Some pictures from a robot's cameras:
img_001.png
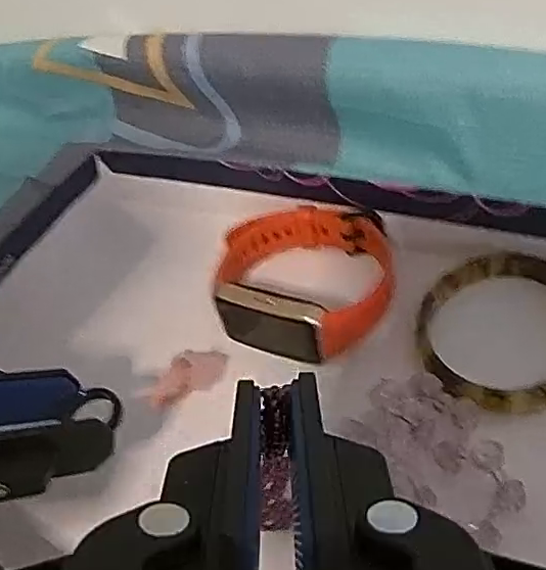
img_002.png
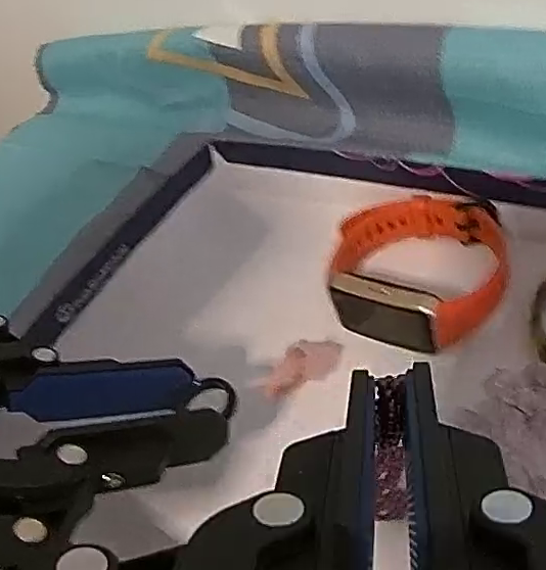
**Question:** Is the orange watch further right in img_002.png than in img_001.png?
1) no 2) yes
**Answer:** 2

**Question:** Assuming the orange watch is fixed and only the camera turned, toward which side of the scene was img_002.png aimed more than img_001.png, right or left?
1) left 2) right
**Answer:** 1

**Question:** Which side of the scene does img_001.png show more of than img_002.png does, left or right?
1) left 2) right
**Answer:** 2

